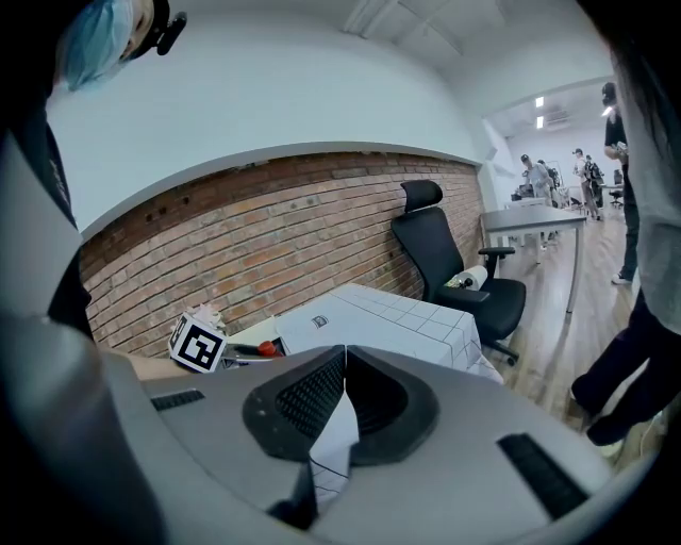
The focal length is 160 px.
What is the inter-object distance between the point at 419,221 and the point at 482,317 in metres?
0.654

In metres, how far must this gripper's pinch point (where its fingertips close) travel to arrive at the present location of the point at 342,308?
0.495

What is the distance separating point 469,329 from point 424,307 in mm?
140

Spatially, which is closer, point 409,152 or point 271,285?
point 271,285

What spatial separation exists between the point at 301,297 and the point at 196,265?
1.615 ft

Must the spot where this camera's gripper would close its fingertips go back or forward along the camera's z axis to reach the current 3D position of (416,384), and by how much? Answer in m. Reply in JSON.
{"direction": "back", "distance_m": 0.049}

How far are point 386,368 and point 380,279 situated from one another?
90.5 cm

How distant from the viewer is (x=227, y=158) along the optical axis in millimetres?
462

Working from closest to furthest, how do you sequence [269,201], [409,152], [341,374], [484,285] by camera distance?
[341,374], [269,201], [484,285], [409,152]

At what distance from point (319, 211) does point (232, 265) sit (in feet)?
1.563

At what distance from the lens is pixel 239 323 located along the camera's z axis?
0.630 m

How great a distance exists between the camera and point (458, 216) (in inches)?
54.09

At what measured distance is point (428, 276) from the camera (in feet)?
2.860

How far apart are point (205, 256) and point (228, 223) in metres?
0.169

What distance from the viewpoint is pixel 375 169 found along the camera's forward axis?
90.4 cm

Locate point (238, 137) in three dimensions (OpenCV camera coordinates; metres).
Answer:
(-0.400, -0.512, 0.457)

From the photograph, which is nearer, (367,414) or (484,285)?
(367,414)

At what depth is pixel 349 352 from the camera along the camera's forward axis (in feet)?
0.313

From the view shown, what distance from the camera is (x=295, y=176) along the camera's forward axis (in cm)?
70.1

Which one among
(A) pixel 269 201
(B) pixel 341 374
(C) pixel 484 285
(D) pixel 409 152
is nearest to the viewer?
(B) pixel 341 374

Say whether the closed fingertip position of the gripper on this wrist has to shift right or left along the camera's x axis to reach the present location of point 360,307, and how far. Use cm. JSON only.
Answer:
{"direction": "right", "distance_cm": 7.1}

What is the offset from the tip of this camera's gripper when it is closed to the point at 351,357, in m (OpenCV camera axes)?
(0.013, 0.002, -0.013)

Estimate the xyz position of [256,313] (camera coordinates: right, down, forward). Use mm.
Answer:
(-382, 199, 663)

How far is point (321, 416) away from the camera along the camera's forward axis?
0.075 metres

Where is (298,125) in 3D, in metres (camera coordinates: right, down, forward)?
(-0.190, -0.633, 0.552)

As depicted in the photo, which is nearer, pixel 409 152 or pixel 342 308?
pixel 342 308

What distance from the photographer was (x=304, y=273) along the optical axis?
2.473ft
